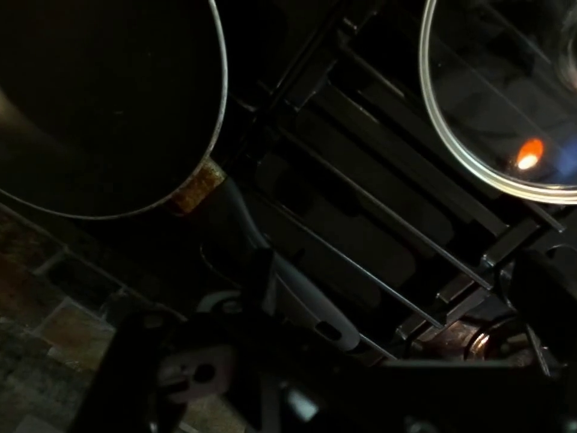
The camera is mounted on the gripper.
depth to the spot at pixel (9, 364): 28.2 cm.
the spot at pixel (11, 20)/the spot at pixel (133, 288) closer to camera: The spot at pixel (11, 20).
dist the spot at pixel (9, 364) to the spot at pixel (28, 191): 10.9 cm.
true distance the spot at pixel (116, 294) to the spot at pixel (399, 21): 34.8 cm.
